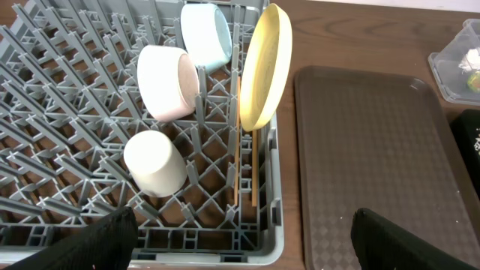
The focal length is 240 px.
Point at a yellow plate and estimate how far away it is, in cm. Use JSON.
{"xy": [268, 55], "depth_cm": 38.9}
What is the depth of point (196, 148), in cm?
38.5
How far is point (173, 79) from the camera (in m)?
0.33
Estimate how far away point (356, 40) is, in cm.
58.0
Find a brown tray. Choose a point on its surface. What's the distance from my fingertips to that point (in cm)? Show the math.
Where the fingertips would meet: pixel (239, 221), depth ≈ 9.5 cm
Brown tray: pixel (382, 165), depth ≈ 43.1 cm
Forward = object depth − fingertip depth = 43.1 − 9.5 = 33.6 cm
Right of the fingertips ≈ 25.1 cm
Down from the fingertips ≈ 2.0 cm
Distance = √(forward² + right² + down²) = √(33.6² + 25.1² + 2.0²) = 42.0 cm
